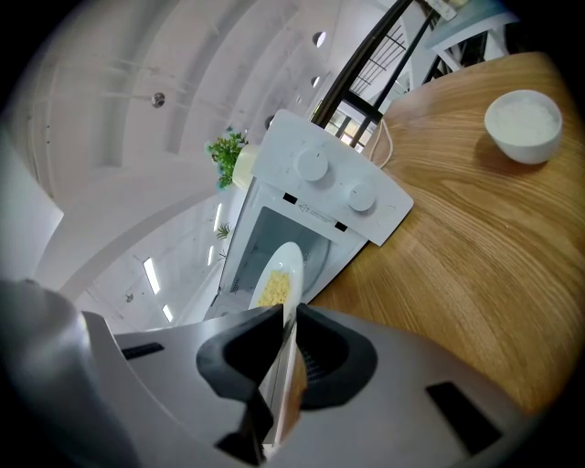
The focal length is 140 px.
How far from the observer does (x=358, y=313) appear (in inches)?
8.20

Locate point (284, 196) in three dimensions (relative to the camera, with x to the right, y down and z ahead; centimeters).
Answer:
(-1.2, -6.5, 21.8)

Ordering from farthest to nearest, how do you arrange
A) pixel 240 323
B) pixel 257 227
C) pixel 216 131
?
pixel 216 131 → pixel 257 227 → pixel 240 323

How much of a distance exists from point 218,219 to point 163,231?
1981mm

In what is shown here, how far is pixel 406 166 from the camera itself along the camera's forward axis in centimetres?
22.7

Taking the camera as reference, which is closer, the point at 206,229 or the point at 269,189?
the point at 269,189

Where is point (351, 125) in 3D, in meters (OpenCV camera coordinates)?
(1.695, -3.175, 3.120)

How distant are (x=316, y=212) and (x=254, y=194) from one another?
108 millimetres

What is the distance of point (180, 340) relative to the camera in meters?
0.045

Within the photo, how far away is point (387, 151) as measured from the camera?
0.312 metres

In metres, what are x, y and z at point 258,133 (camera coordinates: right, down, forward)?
(-1.160, -3.548, 4.028)

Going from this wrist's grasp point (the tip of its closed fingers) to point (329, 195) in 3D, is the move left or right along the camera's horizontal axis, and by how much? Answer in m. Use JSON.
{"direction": "right", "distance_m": 0.058}

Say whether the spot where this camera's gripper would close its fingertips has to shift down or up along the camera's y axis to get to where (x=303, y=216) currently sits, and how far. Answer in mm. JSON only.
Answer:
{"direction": "up", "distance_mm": 88}

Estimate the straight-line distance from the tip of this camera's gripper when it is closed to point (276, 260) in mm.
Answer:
66

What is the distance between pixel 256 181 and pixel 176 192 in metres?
2.104

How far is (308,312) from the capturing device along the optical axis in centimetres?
9.1

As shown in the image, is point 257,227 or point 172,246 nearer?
point 257,227

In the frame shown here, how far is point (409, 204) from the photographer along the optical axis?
0.174 metres

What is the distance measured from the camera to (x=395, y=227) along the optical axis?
19.5 centimetres

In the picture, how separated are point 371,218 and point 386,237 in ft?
0.158

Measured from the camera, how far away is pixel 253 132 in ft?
12.541

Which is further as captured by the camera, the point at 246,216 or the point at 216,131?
the point at 216,131

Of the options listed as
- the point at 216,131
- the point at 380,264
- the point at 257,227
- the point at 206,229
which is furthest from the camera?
the point at 206,229

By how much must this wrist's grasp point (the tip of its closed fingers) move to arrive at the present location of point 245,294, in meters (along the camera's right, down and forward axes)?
(-0.129, 0.116, 0.267)

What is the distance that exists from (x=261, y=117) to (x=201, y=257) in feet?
16.597

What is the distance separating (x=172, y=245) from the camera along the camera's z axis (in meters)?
2.806

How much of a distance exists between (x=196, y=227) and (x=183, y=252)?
82.3 cm
